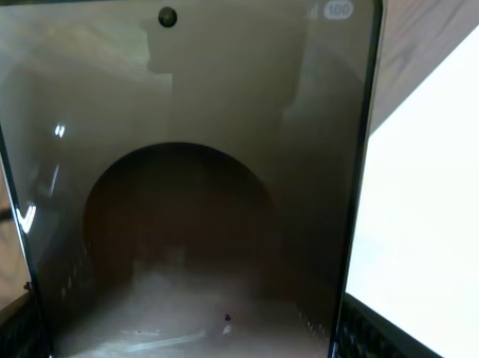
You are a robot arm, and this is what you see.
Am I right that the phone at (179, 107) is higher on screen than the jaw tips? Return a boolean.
True
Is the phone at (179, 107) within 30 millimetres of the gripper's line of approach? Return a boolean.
False
